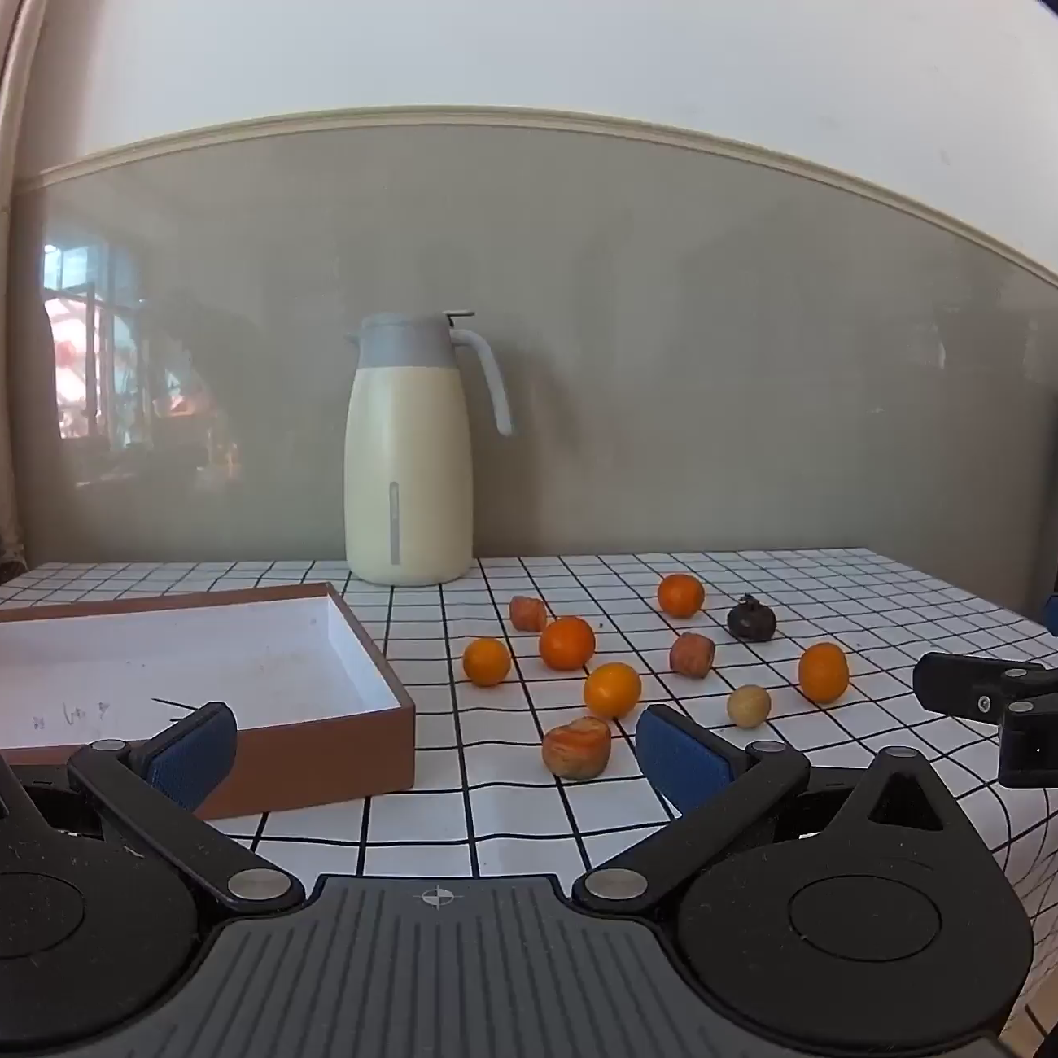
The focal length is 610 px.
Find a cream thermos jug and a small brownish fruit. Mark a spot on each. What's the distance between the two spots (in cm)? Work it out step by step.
Cream thermos jug: pixel (408, 490), depth ≈ 59.2 cm
Small brownish fruit: pixel (576, 751), depth ≈ 29.0 cm
Difference across the image ≈ 19.1 cm
Depth difference = 59.2 - 29.0 = 30.2 cm
Distance = sqrt(difference across the image^2 + depth difference^2) = sqrt(19.1^2 + 30.2^2) = 35.7 cm
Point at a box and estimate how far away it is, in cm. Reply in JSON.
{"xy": [42, 681], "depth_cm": 37.5}
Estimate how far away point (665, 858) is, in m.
0.064
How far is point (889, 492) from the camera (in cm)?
75.9
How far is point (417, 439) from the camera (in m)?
0.587
